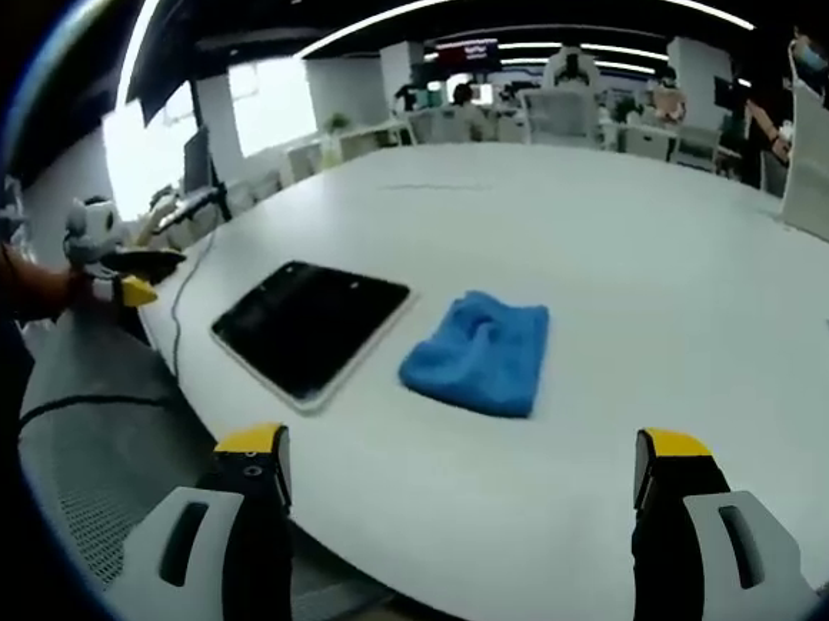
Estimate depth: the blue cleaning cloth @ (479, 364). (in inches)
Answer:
8.0 in or so.
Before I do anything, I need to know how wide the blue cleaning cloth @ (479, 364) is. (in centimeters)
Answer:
Just about 8.8 cm.
